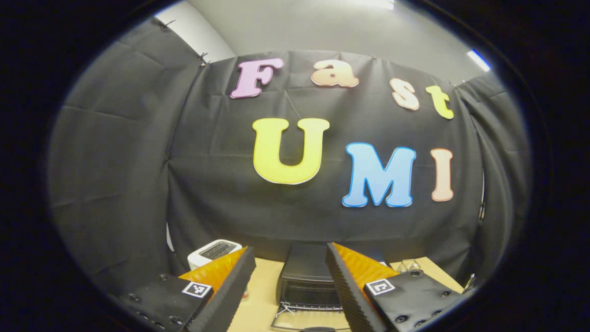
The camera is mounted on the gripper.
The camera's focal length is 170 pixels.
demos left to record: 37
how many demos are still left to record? 37 demos
Need to know the nearer one: the point near (306, 273) or the point at (250, 214). Use a full sentence. The nearer to the camera, of the point near (306, 273) and the point at (250, 214), is the point near (306, 273).
Estimate the camera's range to the point at (186, 87). (in cm) Use a full sentence. The estimated depth of the point at (186, 87) from the camera is 47.6 cm.
between the point at (319, 95) and the point near (212, 251) which is further from camera
Use a full sentence. In this photo, of the point at (319, 95) and the point near (212, 251), the more distant one is the point at (319, 95).
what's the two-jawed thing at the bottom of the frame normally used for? gripping and picking up objects
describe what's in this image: A fisheye view of a gripper with two dark jaws and orange inserts over a light wooden table, facing a black cloth backdrop with colourful letters spelling "Fast UMI".
Estimate the camera's range to the point at (218, 143). (in cm) Use a full sentence. In this image, the depth of the point at (218, 143) is roughly 45.8 cm.
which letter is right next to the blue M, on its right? the capital I
